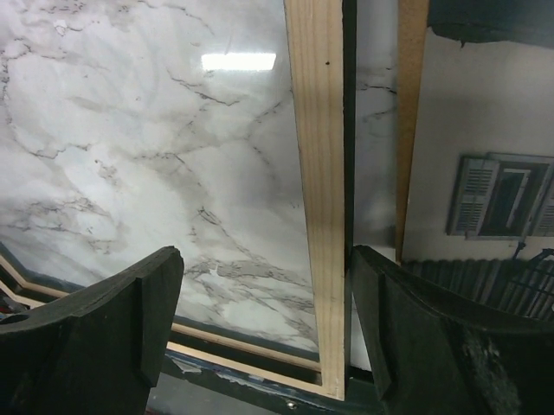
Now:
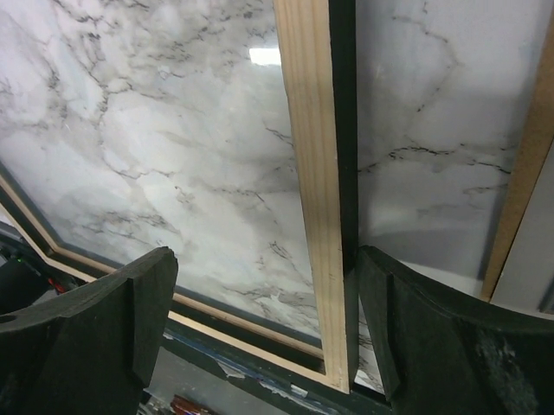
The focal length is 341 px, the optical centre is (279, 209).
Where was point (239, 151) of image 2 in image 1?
[150, 109]
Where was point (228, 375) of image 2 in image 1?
[184, 371]
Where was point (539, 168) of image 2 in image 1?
[419, 79]
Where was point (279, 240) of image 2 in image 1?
[206, 205]
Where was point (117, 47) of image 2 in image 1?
[7, 3]
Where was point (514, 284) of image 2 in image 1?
[422, 210]
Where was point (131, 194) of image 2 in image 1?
[52, 177]
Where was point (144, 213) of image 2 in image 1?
[69, 198]
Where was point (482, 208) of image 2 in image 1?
[382, 135]
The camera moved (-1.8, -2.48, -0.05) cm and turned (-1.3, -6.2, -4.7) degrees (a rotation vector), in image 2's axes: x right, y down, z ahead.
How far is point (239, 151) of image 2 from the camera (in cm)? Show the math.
In image 1: (150, 109)
Lens distortion: small
Without the rotation = (150, 109) rotated by (1.3, 6.2, 4.7) degrees = (198, 95)
Disparity in y = 95 - 151 = -56 px
Pixels from centre = 95 - 209 = -114 px
Depth = (focal length * move down - pixels from centre * move ahead) / disparity = (341 * (-2.48) - (-114) * (-0.05)) / (-56) = (-845.68 - 5.7) / (-56) = -851.38 / (-56) = 15.2 cm
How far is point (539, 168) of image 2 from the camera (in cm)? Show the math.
In image 1: (419, 79)
Lens distortion: small
Without the rotation = (419, 79) rotated by (1.3, 6.2, 4.7) degrees = (477, 77)
Disparity in y = 77 - 168 = -91 px
Pixels from centre = 77 - 209 = -132 px
Depth = (focal length * move down - pixels from centre * move ahead) / disparity = (341 * (-2.48) - (-132) * (-0.05)) / (-91) = (-845.68 - 6.6) / (-91) = -852.28 / (-91) = 9.4 cm
